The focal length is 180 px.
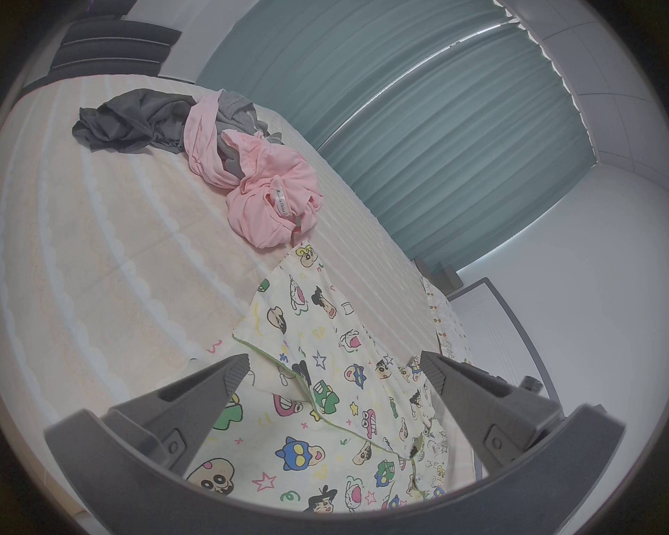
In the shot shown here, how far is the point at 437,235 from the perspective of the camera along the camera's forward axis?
1441mm

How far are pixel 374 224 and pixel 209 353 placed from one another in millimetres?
1048

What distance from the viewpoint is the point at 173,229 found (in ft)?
0.597

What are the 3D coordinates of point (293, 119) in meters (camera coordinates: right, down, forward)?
(-0.318, -1.198, 1.187)

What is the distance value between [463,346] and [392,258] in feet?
1.968

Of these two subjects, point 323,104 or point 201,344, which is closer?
point 201,344

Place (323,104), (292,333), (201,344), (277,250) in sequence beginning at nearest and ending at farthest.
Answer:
(201,344), (292,333), (277,250), (323,104)

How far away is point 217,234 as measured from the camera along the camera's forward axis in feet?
0.768

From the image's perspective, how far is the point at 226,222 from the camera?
256 millimetres

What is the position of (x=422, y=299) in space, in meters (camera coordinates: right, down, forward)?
(0.491, 0.175, 0.921)

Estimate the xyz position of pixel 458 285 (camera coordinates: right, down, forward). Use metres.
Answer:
(1.072, 0.155, 1.359)

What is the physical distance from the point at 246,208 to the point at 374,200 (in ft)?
4.378

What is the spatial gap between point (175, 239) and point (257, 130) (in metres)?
0.277

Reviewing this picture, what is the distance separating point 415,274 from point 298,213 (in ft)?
3.362

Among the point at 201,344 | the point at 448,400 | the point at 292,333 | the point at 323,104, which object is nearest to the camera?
the point at 448,400

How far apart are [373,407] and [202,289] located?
0.311 meters

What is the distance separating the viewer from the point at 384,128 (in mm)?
1108

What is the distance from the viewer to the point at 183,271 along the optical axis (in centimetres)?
17.2

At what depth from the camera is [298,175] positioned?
1.033ft

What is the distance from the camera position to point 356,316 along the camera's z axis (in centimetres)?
34.7

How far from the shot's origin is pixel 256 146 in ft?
0.803

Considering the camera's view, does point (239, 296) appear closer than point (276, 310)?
Yes

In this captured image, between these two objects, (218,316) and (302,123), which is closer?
(218,316)
